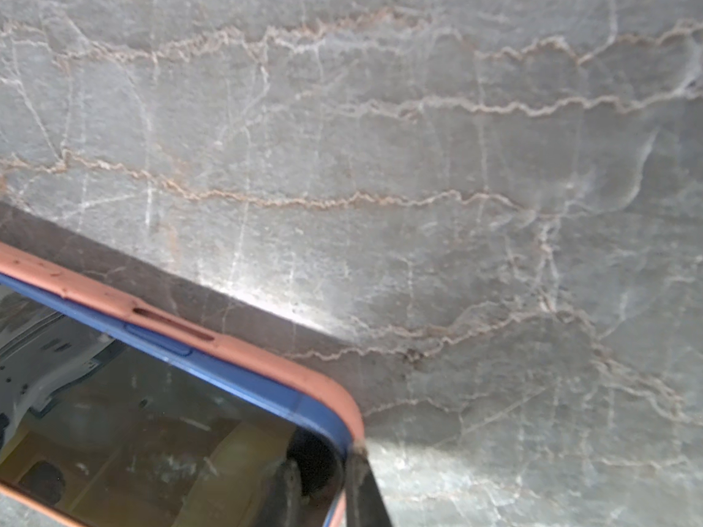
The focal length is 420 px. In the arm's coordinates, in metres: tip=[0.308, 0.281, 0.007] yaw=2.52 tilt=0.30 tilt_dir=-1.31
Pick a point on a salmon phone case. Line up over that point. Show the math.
Salmon phone case: pixel (72, 280)
Going straight down, the gripper lands at: (319, 465)
Error right in the image ≈ -0.067 m
Error up in the image ≈ 0.037 m
Image right, in the arm's axes = (cos(yaw), sin(yaw)) = (cos(2.52), sin(2.52)) = (-0.813, 0.582)
Image up, in the arm's axes = (-sin(yaw), cos(yaw)) = (-0.582, -0.813)
Move = error right × image right + error up × image up = -0.067 × (-0.813, 0.582) + 0.037 × (-0.582, -0.813) = (0.033, -0.069) m
New position = tip + move = (0.308, 0.281) + (0.033, -0.069) = (0.341, 0.212) m
Length of the move = √(0.033² + (-0.069)²) = 0.076 m
Already lined up (within 0.02 m)? 0.076 ≥ 0.02, so no
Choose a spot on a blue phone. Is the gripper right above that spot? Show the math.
Blue phone: pixel (99, 401)
Going straight down, the gripper lands at: (319, 465)
Error right in the image ≈ -0.065 m
Error up in the image ≈ 0.003 m
Image right, in the arm's axes = (cos(yaw), sin(yaw)) = (cos(2.52), sin(2.52)) = (-0.813, 0.582)
Image up, in the arm's axes = (-sin(yaw), cos(yaw)) = (-0.582, -0.813)
Move = error right × image right + error up × image up = -0.065 × (-0.813, 0.582) + 0.003 × (-0.582, -0.813) = (0.051, -0.040) m
New position = tip + move = (0.308, 0.281) + (0.051, -0.040) = (0.359, 0.241) m
Length of the move = √(0.051² + (-0.040)²) = 0.065 m
Lined up (within 0.02 m)? 0.065 ≥ 0.02, so no
